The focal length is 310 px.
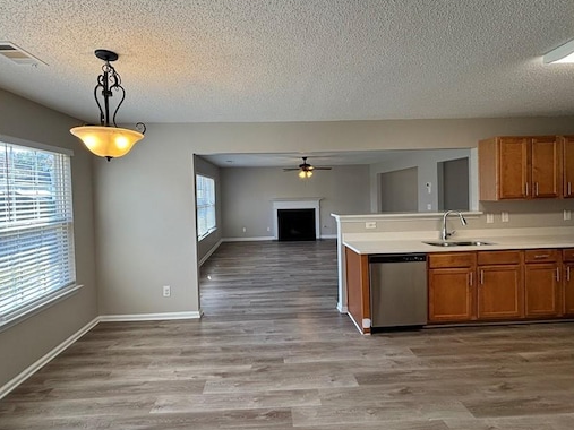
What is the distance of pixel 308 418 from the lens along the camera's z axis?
2162mm

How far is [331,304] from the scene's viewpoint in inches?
172

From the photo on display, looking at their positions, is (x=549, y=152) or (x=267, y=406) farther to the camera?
(x=549, y=152)

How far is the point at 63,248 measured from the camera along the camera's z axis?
320 centimetres

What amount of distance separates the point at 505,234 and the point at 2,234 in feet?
17.3

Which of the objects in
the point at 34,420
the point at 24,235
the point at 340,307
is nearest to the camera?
the point at 34,420

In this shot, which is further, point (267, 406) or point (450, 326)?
point (450, 326)

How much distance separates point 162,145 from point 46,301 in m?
2.00

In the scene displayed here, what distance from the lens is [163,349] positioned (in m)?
3.13

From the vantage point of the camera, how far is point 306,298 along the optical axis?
4.68 meters

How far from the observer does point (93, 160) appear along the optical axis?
12.1 feet

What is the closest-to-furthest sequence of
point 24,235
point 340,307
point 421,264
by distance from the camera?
point 24,235 < point 421,264 < point 340,307

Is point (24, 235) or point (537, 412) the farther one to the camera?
point (24, 235)

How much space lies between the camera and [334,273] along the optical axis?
6.12 meters

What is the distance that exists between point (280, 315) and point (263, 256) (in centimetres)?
388

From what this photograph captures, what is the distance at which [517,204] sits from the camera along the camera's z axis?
403 centimetres

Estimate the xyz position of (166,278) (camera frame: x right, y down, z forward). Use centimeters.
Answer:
(-150, 78, 385)

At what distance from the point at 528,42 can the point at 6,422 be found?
4.18m

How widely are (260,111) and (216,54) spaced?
4.57 ft

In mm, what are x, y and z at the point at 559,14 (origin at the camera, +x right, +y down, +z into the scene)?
(1386, -1027, 1590)

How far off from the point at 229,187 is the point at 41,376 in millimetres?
7821

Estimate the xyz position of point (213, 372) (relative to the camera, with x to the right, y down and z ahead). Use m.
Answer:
(-0.64, 1.35, 2.72)

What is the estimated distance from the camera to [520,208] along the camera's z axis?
4.04 metres
